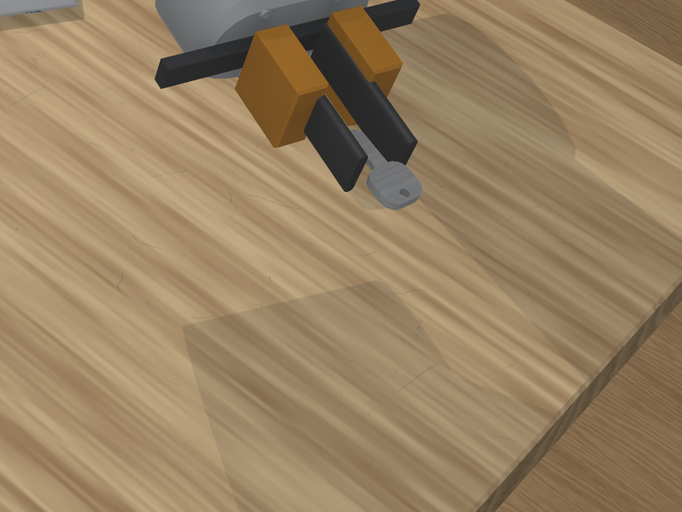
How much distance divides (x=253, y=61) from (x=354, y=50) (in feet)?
0.129

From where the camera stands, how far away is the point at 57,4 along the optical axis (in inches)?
34.06

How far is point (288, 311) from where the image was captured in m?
0.746

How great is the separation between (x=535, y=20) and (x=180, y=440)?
0.323 m

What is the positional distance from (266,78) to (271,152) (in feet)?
0.701

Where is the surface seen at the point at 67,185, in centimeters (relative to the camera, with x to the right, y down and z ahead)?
(-14.0, -3.6, 79.1)

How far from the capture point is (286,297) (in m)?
0.750

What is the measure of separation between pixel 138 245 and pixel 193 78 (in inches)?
7.55

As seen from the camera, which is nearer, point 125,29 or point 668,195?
point 668,195

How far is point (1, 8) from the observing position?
2.819 feet

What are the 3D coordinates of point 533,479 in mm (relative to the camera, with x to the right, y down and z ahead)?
(205, 238, 1648)

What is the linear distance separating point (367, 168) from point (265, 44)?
22.0 centimetres

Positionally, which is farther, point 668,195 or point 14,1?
point 14,1

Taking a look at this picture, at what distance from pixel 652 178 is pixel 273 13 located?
0.277 meters

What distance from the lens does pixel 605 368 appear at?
0.732 meters

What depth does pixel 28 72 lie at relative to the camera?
83.8cm

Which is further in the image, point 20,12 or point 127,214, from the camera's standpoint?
point 20,12

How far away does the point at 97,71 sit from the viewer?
0.838 meters

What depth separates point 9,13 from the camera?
0.863 m

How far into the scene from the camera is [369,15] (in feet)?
2.061

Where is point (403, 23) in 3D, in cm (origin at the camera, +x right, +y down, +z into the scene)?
(2.6, -9.7, 64.6)
